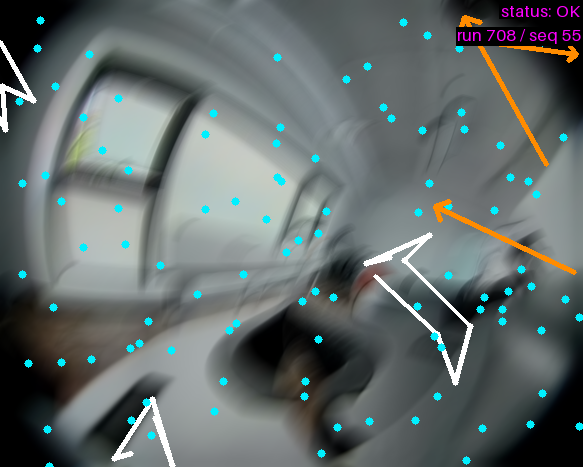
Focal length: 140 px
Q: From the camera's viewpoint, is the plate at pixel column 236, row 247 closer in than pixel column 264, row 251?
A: yes
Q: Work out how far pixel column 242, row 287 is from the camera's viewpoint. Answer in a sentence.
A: Pixel column 242, row 287 has a depth from the camera of 141.9cm.
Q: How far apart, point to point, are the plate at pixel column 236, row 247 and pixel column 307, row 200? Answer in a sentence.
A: Taking depth into account, the plate at pixel column 236, row 247 and pixel column 307, row 200 are 154.9cm apart.
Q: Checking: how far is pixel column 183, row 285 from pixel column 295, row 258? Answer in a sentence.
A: Measured point to point, pixel column 183, row 285 and pixel column 295, row 258 are 70.0cm apart.
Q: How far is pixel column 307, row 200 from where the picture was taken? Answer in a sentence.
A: Pixel column 307, row 200 has a depth from the camera of 206.5cm.
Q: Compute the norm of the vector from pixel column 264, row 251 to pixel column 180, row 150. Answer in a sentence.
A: Between pixel column 264, row 251 and pixel column 180, row 150, the distance is 101.4cm.
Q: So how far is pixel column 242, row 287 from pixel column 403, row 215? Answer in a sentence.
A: Measured in 3D, the distance from pixel column 242, row 287 to pixel column 403, row 215 is 313.7cm.
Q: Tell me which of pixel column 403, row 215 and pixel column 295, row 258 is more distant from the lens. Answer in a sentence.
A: Depth comparison of pixel column 403, row 215 and pixel column 295, row 258: the farther is pixel column 403, row 215.
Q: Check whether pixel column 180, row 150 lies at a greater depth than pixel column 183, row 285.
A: yes
